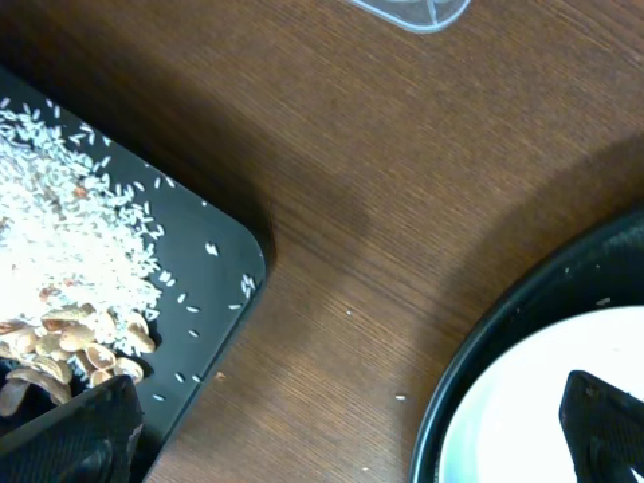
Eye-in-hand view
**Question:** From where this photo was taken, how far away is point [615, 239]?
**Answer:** The depth is 19.9 cm.

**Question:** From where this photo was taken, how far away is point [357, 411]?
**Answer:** The depth is 24.9 cm.

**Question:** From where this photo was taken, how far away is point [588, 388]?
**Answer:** The depth is 8.2 cm.

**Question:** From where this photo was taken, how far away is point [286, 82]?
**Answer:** The depth is 23.0 cm.

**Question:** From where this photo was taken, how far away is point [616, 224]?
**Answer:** The depth is 19.1 cm.

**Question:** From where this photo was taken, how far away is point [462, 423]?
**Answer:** The depth is 22.2 cm.

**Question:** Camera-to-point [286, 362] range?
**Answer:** Somewhere near 25.3 cm.

